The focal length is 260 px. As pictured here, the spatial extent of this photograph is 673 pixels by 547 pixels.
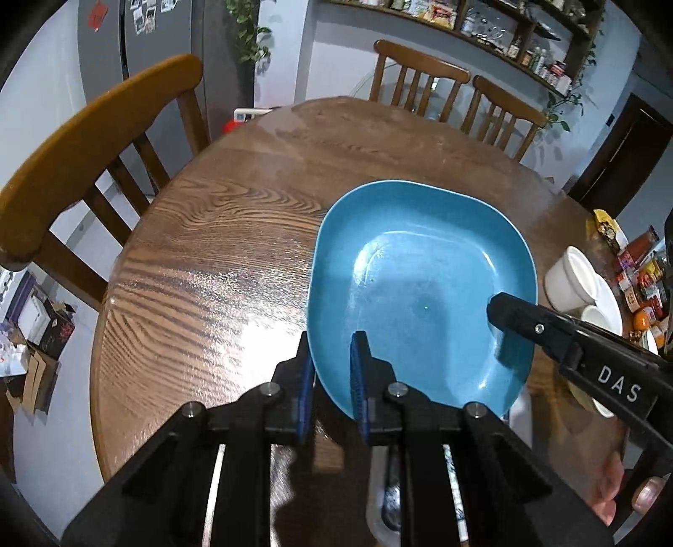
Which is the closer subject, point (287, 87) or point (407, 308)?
point (407, 308)

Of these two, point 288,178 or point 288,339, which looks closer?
point 288,339

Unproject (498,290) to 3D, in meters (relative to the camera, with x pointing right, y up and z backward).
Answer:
(0.101, -0.010, -0.141)

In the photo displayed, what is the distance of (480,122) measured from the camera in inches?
39.04

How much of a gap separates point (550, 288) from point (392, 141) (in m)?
0.34

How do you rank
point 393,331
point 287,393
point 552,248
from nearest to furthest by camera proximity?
point 287,393 < point 393,331 < point 552,248

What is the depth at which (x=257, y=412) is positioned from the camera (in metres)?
0.07

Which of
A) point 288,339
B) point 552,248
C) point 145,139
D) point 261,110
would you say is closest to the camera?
point 288,339

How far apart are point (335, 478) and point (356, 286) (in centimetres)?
13.7

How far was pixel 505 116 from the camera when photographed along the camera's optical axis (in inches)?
35.76

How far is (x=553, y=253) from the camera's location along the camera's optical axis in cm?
33.2

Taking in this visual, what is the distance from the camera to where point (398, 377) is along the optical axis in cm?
12.4

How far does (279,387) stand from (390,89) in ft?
4.36

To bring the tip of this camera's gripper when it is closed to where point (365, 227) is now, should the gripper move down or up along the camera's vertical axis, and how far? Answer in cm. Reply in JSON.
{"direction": "up", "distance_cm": 6.2}

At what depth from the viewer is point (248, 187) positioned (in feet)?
0.91

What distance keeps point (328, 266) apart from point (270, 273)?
0.332ft

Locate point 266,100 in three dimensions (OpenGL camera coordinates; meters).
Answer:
(-0.380, 0.925, -1.109)

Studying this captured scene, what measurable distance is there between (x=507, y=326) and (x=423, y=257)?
0.07m

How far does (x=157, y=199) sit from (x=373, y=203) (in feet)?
0.87

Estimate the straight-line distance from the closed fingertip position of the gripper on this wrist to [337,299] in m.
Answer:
0.02

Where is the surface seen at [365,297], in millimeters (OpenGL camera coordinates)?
(15, -12, -140)

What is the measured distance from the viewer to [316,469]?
0.14m

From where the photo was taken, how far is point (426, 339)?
0.13m

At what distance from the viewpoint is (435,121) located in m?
0.51

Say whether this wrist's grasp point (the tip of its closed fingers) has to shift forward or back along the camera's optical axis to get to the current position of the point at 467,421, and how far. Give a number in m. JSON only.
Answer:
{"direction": "back", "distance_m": 0.070}

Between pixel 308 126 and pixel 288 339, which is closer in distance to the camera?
pixel 288 339

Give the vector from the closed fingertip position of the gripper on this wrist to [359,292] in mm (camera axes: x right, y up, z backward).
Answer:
(12, 25, -10)
